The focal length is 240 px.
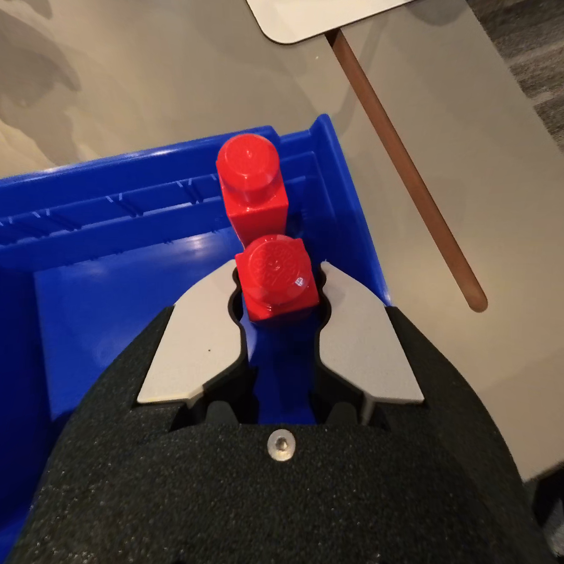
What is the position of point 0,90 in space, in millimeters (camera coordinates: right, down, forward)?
(-294, -200, 247)

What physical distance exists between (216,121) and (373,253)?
230mm

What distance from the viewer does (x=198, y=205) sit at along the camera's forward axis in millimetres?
186

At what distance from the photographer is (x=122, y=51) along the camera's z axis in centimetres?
25.8

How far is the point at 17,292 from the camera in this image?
20.7 centimetres

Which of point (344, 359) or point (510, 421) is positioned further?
point (510, 421)

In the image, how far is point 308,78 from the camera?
10.30 inches

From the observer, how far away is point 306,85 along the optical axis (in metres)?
0.261

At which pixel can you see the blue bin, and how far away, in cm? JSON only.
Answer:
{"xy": [122, 213], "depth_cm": 17.6}

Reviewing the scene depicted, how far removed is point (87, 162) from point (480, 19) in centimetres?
181.0

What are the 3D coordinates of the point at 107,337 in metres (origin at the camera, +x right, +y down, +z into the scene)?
(-0.159, 0.051, 0.216)

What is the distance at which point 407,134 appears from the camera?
0.257 metres

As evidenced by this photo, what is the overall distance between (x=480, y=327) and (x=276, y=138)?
0.252m

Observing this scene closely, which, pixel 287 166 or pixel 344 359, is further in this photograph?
pixel 287 166

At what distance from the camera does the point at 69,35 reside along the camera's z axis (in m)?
0.258

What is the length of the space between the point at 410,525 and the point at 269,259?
2.88 inches

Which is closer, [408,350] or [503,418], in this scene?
[408,350]

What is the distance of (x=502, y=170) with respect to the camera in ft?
0.834
